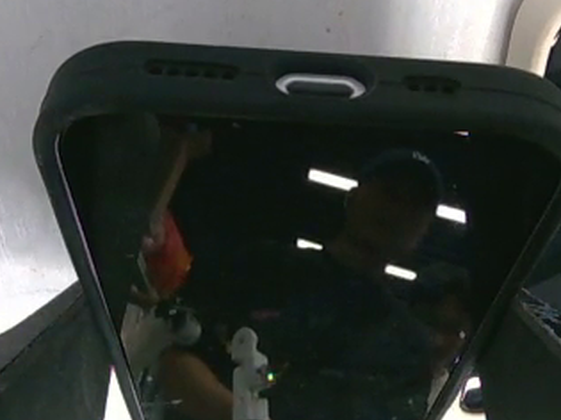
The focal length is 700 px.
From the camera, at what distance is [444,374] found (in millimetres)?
134

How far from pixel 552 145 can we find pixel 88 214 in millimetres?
64

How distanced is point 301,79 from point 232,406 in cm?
8.3

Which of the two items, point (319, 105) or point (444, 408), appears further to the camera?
point (444, 408)

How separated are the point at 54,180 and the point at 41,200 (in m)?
0.05

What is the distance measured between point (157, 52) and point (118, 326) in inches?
2.10

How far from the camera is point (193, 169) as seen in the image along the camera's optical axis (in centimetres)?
9.4

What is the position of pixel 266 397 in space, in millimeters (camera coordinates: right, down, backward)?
(-3, 38, -142)

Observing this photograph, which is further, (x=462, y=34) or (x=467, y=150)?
(x=462, y=34)

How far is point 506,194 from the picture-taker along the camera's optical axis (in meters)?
0.10

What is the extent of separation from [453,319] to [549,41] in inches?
2.09

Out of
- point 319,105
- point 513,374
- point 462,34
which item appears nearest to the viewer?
point 319,105

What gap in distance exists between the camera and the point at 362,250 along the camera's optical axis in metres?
0.11

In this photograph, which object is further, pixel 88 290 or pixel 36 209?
pixel 36 209

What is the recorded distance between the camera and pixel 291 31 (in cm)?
12.4

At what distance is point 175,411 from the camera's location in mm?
147

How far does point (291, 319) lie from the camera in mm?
122

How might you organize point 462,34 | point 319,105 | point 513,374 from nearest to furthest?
point 319,105 < point 513,374 < point 462,34

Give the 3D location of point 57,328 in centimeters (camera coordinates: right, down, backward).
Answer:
(-3.4, 1.8, -10.9)

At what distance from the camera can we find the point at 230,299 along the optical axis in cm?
11.7

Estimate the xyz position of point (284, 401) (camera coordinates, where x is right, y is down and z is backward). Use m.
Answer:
(0.001, 0.039, -0.144)

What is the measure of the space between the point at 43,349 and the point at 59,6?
5.4 cm

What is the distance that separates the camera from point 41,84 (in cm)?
12.2
